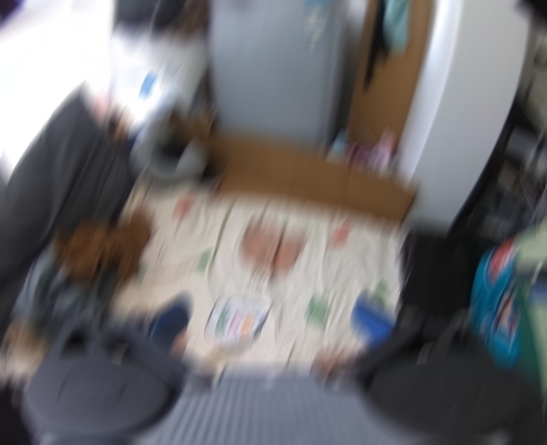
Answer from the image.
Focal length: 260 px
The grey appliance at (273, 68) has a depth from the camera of 28 inches.
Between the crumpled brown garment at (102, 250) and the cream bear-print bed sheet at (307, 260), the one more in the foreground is the crumpled brown garment.
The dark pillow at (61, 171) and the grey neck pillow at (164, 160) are 16 inches apart.
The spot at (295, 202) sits 38 inches from the camera.
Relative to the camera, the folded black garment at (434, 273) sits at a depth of 24 inches.
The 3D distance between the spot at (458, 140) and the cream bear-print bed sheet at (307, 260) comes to 25 inches.
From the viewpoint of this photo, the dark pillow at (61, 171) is 22 inches away.
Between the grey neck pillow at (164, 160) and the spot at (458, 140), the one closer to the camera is the spot at (458, 140).
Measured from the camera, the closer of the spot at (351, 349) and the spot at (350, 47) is the spot at (351, 349).
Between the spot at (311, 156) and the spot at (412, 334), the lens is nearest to the spot at (412, 334).
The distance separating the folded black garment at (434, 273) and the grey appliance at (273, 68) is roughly 33 inches.
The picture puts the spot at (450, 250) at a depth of 27 inches.
